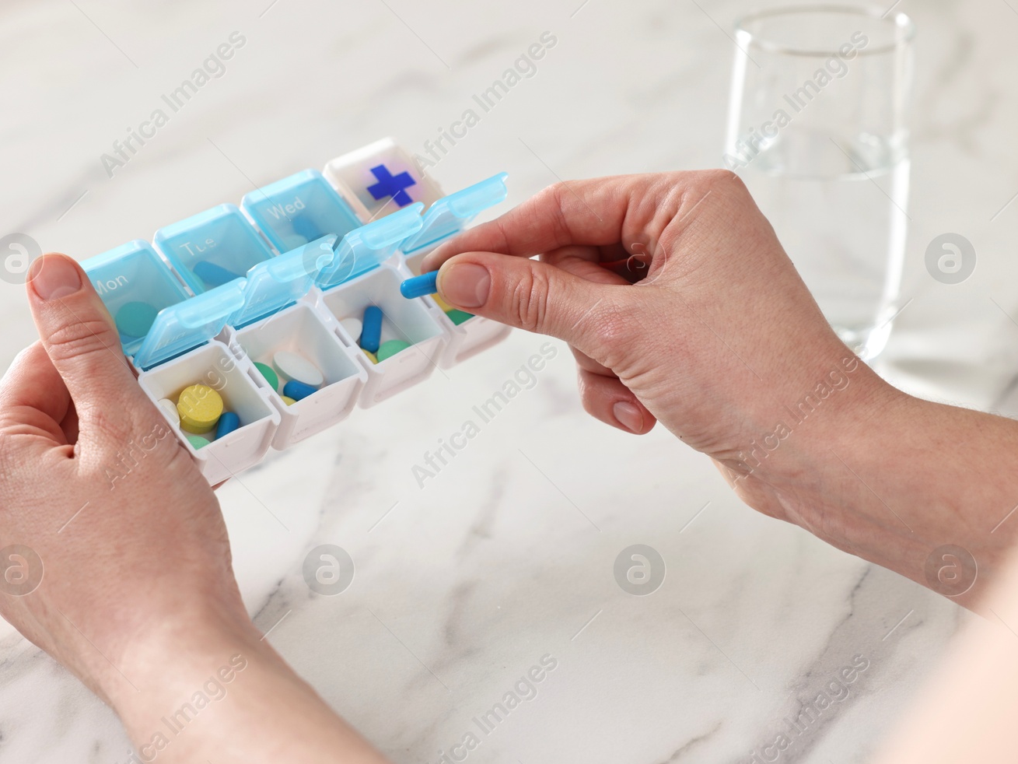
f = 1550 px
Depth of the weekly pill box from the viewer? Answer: About 46.9 centimetres.
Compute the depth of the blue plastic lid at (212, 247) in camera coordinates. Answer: About 48.2 centimetres.
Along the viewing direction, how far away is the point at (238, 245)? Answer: About 48.3 centimetres.
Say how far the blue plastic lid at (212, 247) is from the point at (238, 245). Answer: About 0.8 centimetres.
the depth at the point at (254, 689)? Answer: About 40.2 centimetres.
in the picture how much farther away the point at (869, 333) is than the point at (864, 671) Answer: About 9.3 centimetres.
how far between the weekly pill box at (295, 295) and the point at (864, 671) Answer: About 20.1 centimetres.
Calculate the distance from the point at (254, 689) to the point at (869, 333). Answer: About 25.8 centimetres.
